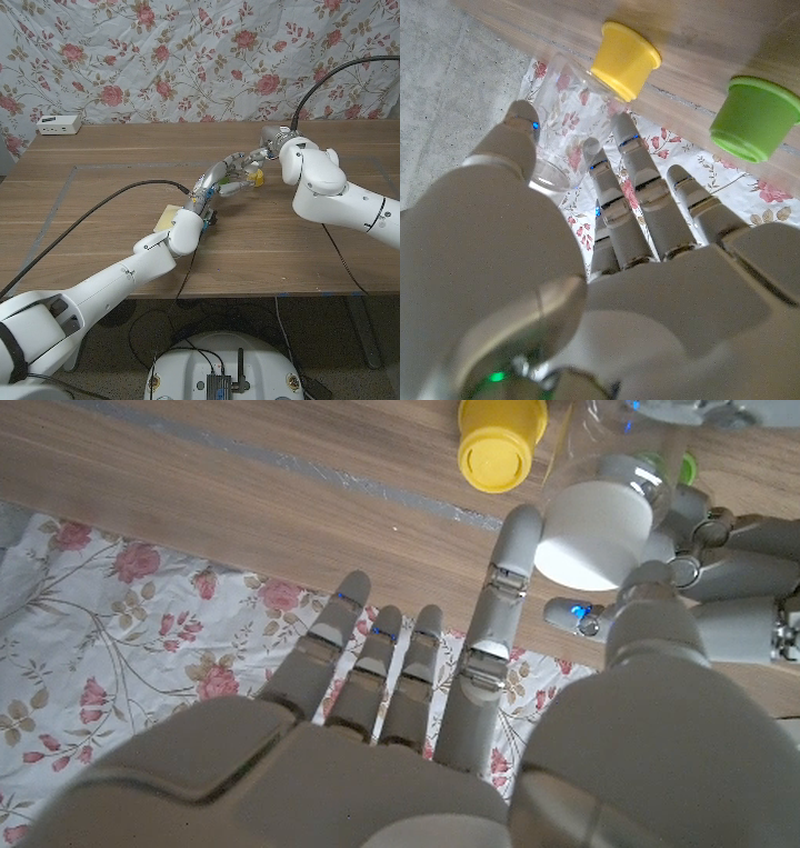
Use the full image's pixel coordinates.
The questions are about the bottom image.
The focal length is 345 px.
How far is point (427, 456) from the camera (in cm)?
25.4
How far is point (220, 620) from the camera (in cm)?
51.0
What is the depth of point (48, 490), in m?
0.41
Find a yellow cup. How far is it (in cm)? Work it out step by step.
Location: (503, 412)
Edge pixels: (460, 436), (542, 436)
Span in the image = 542 - 460 = 82 px
Physical span: about 4.7 cm
Depth = focal length * physical span / span in the image = 345 * 4.7 / 82 = 19.8 cm
